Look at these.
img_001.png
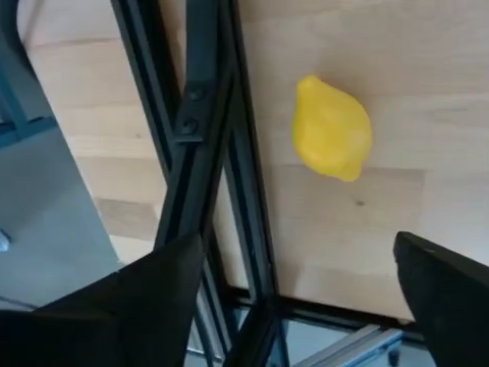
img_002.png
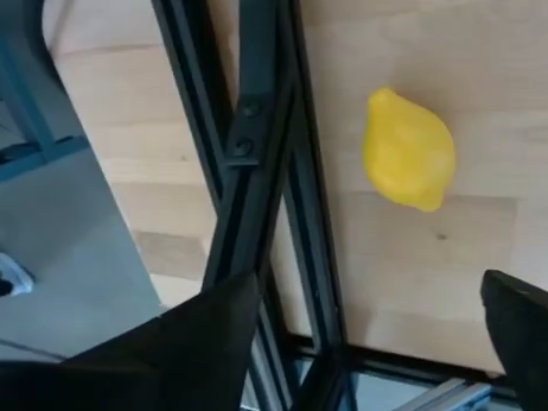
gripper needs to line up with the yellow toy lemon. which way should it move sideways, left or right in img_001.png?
Right.
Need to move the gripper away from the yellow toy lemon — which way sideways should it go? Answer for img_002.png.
Left.
